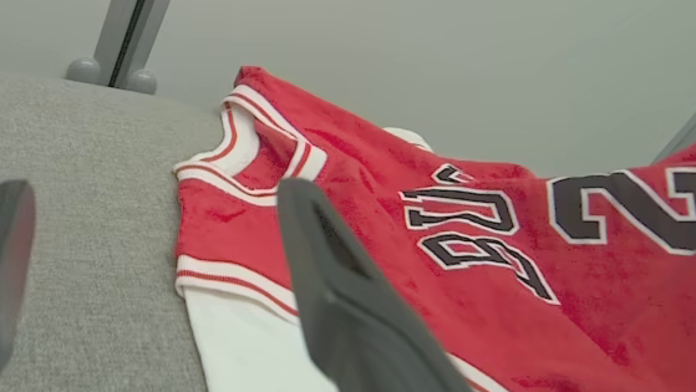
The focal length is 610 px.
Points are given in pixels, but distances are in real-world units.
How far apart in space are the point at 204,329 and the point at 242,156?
15.2 centimetres

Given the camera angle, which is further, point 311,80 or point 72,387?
point 311,80

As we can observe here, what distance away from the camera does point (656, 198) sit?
341 millimetres

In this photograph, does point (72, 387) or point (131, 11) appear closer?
point (72, 387)

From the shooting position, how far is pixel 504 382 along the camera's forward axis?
0.888ft

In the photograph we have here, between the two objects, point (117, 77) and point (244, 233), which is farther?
point (117, 77)

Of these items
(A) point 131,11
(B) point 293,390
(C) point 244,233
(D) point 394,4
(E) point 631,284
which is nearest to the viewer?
(B) point 293,390

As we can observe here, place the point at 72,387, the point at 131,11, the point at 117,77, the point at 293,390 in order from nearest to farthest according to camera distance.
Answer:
1. the point at 72,387
2. the point at 293,390
3. the point at 131,11
4. the point at 117,77

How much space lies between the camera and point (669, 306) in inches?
13.46

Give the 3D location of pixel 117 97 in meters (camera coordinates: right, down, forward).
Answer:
(-0.144, -0.062, 0.370)

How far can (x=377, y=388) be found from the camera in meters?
0.073

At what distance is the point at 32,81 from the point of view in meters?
0.335

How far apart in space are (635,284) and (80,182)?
268 millimetres

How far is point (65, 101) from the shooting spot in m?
0.327

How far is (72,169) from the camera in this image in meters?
0.265

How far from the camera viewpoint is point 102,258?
0.748ft

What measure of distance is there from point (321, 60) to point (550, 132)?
18.06 inches

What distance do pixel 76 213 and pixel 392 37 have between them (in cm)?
65.3

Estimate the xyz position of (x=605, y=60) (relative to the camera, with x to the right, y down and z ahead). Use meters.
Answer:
(0.378, -0.208, 1.046)

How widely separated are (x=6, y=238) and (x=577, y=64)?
103.7cm

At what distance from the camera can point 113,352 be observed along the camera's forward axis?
0.196 meters

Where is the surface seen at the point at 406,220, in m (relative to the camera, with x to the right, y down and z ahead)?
(0.029, 0.013, 0.344)

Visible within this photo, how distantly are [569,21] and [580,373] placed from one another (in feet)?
2.531
